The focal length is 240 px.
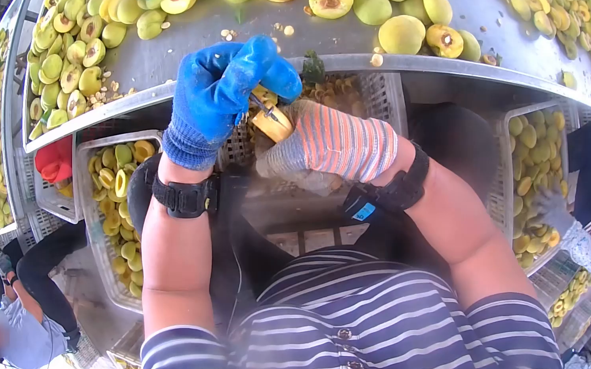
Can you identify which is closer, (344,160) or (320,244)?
(344,160)

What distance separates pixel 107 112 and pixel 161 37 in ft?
0.50

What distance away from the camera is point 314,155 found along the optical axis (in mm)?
200

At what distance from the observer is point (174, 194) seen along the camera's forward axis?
0.683 ft

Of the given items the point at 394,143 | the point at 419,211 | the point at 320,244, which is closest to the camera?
the point at 394,143

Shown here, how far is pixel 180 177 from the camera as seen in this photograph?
210 millimetres

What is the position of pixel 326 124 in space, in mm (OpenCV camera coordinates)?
(26, -51, 202)

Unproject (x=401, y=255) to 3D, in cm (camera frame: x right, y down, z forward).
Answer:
(16.5, 11.1, 34.3)

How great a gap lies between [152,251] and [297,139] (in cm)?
19.0

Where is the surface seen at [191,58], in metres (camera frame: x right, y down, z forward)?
(-0.079, -0.097, 0.157)

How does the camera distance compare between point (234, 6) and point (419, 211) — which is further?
point (234, 6)

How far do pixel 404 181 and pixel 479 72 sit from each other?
0.697 feet

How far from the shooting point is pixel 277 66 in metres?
0.17

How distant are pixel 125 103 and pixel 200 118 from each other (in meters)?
0.22

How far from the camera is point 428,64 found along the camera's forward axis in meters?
0.24

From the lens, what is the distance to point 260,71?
147mm

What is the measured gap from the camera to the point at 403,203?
23.2cm

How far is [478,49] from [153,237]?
1.683 feet

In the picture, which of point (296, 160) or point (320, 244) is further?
point (320, 244)

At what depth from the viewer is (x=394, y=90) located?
1.283ft

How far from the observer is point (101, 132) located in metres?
0.54

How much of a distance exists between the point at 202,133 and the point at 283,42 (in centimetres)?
20.7

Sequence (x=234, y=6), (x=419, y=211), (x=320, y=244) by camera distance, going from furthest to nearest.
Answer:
(x=320, y=244) → (x=234, y=6) → (x=419, y=211)
